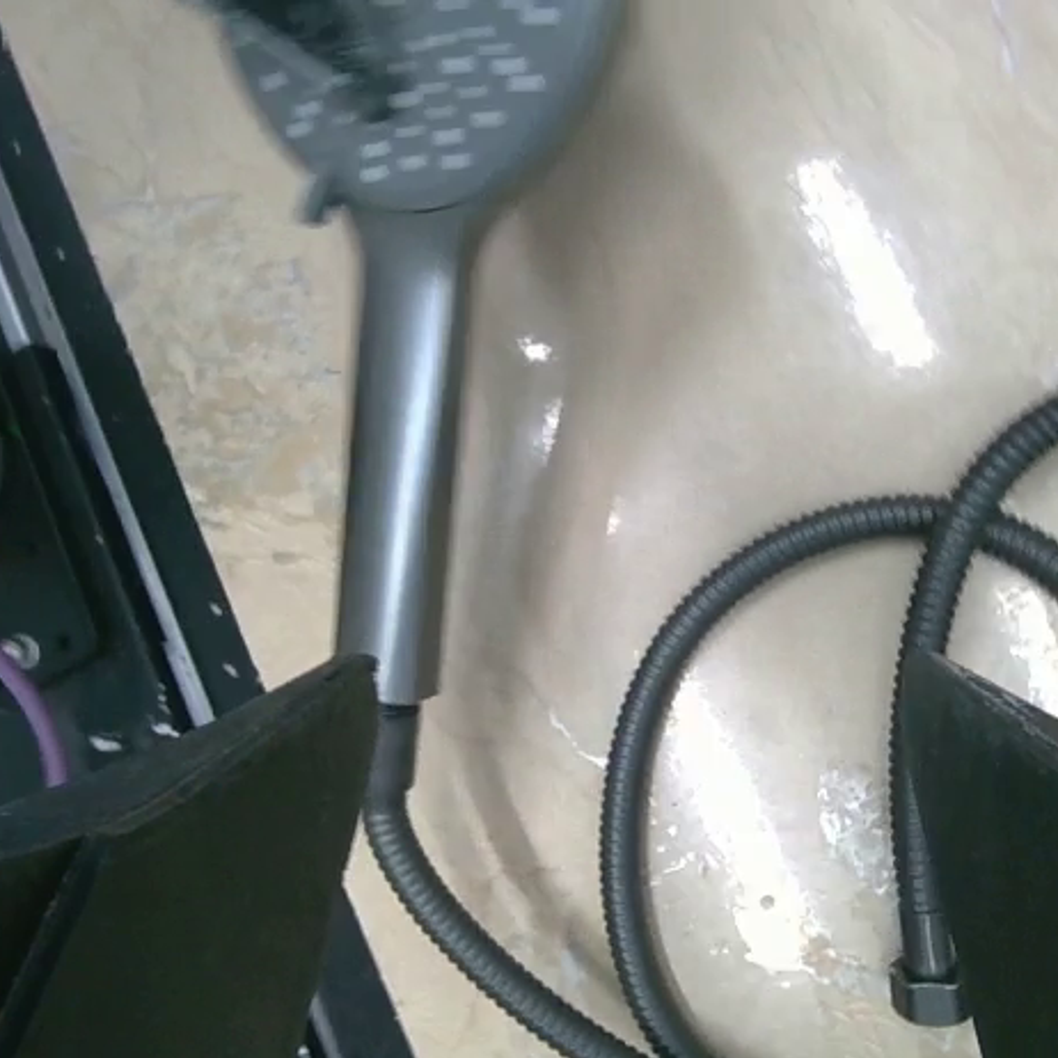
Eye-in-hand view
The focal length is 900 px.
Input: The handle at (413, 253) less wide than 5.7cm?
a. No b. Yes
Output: b
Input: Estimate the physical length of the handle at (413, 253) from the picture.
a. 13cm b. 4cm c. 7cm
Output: a
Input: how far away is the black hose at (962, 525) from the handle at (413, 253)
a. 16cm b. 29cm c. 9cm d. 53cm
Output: a
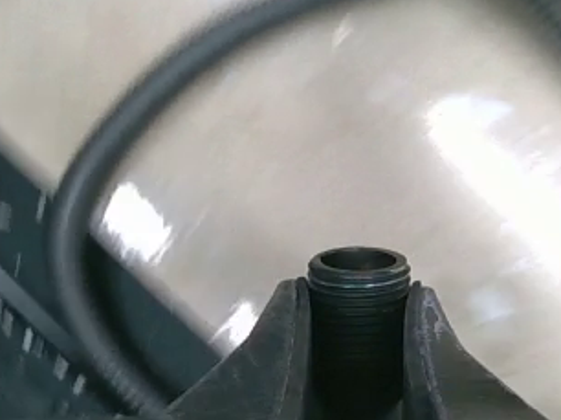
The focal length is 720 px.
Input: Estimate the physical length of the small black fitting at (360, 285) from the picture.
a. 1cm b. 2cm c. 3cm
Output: c
